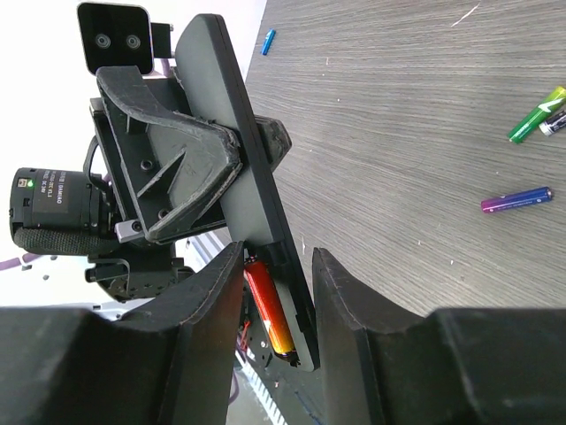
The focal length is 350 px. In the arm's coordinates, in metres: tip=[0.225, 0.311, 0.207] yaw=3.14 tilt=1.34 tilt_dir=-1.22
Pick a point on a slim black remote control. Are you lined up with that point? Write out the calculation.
Slim black remote control: pixel (257, 197)
Going straight down, the gripper lands at: (277, 254)
Offset right in the picture ≈ 0.014 m (as if seen from straight overhead; perspective puts the point's pixel left of the landing spot)
Offset up in the picture ≈ 0.018 m
Picture right, in the arm's axes = (cos(yaw), sin(yaw)) = (cos(3.14), sin(3.14)) = (-1.000, 0.002)
Picture up, in the arm's axes = (-sin(yaw), cos(yaw)) = (-0.002, -1.000)
Move = offset right × picture right + offset up × picture up = 0.014 × (-1.000, 0.002) + 0.018 × (-0.002, -1.000) = (-0.014, -0.018) m
Goal = tip + move = (0.225, 0.311) + (-0.014, -0.018) = (0.211, 0.293) m
Length of the move = √((-0.014)² + (-0.018)²) = 0.023 m
Lined up (within 0.02 m)? 0.023 ≥ 0.02, so no
